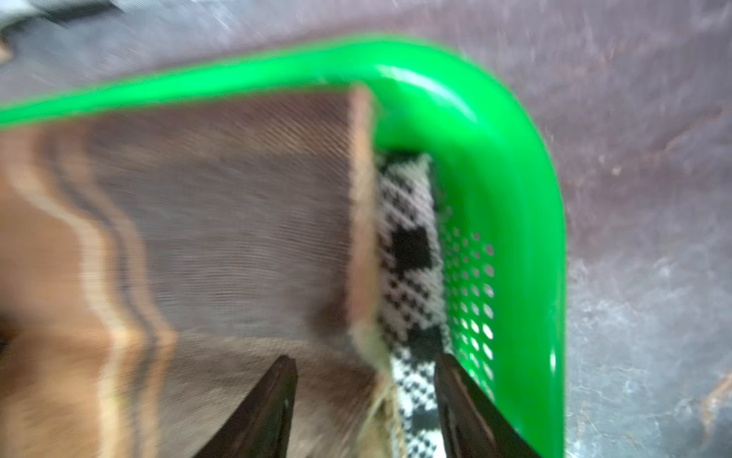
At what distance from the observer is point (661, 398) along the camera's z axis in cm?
15.7

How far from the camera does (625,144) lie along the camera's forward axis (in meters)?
0.156

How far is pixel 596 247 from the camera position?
0.530ft

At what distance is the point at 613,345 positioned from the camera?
0.530 feet

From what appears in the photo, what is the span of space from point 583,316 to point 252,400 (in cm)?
19.6

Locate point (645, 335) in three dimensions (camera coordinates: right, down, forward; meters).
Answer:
(0.175, 0.063, 0.158)

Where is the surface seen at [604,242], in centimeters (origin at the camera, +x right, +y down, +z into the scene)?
(15.3, 0.9, 16.0)

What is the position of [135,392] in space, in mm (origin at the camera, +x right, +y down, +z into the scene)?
(-114, 78, 129)

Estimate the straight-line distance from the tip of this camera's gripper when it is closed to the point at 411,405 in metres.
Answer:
0.037

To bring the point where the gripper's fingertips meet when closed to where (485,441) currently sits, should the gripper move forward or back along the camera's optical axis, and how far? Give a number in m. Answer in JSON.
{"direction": "back", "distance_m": 0.035}

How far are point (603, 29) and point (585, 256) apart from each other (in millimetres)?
129

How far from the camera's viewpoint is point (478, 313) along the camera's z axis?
10.4 cm

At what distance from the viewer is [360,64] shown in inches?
3.61

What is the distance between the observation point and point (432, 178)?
105 mm

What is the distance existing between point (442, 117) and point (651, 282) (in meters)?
0.174

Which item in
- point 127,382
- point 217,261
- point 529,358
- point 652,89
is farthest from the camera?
point 652,89

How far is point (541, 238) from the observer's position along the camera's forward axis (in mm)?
80

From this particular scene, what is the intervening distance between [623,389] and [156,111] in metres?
0.286

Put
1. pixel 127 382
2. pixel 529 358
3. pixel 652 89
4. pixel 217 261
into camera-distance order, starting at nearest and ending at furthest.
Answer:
1. pixel 529 358
2. pixel 217 261
3. pixel 127 382
4. pixel 652 89

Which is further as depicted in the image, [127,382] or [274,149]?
[127,382]

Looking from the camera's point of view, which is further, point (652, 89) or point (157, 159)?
point (652, 89)

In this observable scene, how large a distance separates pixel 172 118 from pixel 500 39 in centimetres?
19.3

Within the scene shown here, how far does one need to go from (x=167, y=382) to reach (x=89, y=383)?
0.148ft

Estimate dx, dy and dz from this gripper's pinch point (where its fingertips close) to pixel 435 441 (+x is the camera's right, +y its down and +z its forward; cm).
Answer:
(3.3, 3.8, 1.9)

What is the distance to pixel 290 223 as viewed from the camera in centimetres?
9.8

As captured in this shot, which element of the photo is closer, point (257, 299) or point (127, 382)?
point (257, 299)

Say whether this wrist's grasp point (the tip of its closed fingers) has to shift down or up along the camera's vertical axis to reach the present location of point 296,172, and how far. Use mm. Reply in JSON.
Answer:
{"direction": "up", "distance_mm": 69}
